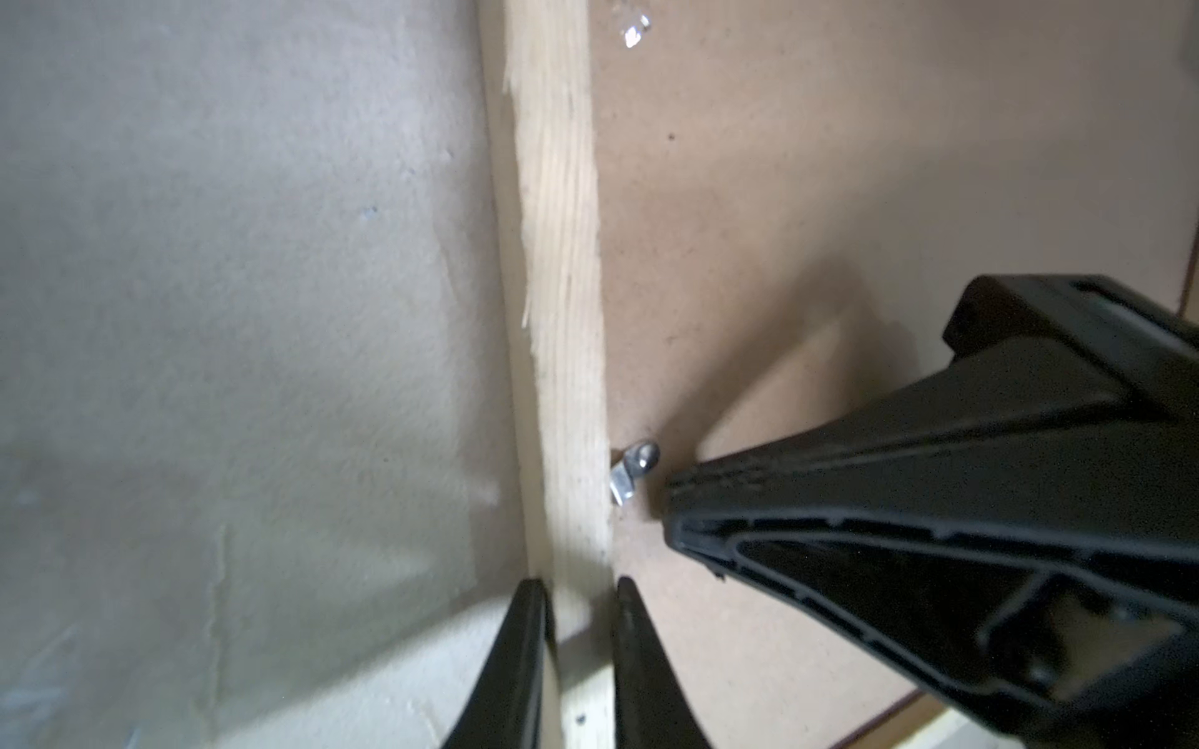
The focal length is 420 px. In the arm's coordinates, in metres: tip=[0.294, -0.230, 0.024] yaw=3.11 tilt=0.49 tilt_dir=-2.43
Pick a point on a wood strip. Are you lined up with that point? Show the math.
Wood strip: pixel (534, 32)
Spot straight below the gripper: (555, 572)
Error right in the picture ≈ -0.010 m
Error up in the picture ≈ 0.103 m
Picture right, in the arm's axes = (cos(yaw), sin(yaw)) = (cos(3.11), sin(3.11)) = (-1.000, 0.032)
Picture up, in the arm's axes = (-sin(yaw), cos(yaw)) = (-0.032, -1.000)
Move = error right × picture right + error up × picture up = -0.010 × (-1.000, 0.032) + 0.103 × (-0.032, -1.000) = (0.007, -0.103) m
Target = tip + move = (0.294, -0.230) + (0.007, -0.103) = (0.301, -0.333) m
Distance to move = √(0.007² + (-0.103)²) = 0.103 m
Lined up (within 0.02 m)? 0.103 ≥ 0.02, so no
